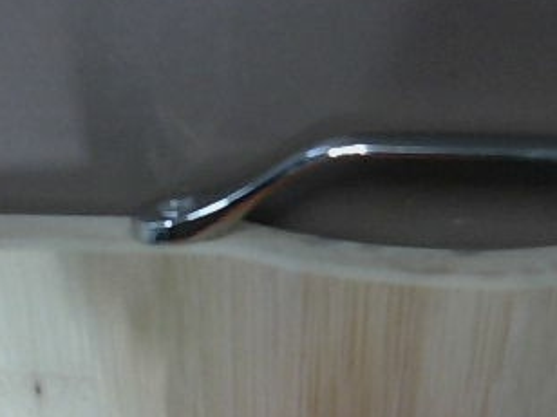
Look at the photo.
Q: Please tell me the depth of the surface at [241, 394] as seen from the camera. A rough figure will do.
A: 163 mm
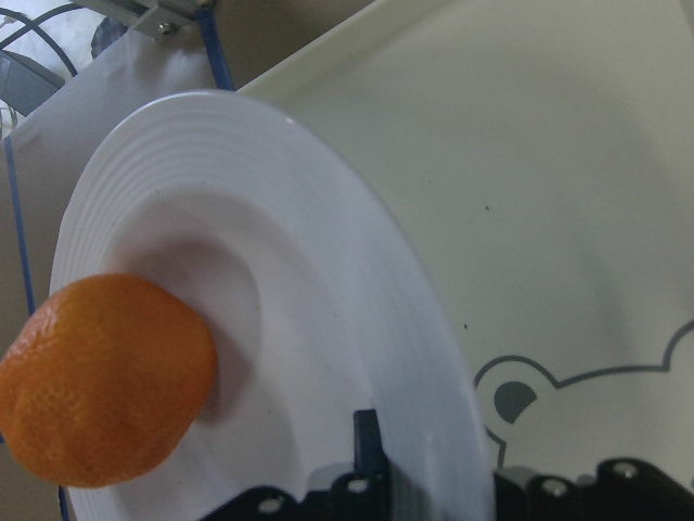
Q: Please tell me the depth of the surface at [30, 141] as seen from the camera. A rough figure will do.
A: 398 mm
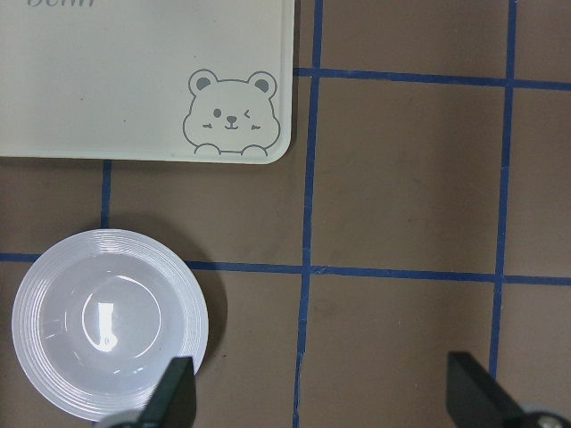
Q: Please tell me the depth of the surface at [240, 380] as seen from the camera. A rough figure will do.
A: 510 mm
